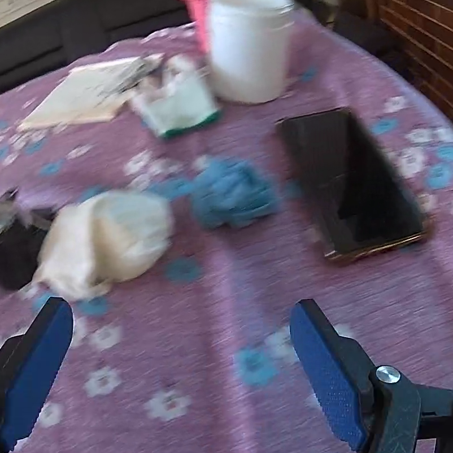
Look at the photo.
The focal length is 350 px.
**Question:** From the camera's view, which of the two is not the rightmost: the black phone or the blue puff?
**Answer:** The blue puff

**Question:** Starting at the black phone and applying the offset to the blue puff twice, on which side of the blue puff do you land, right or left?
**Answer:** Left

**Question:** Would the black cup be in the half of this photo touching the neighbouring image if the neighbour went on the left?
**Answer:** Yes

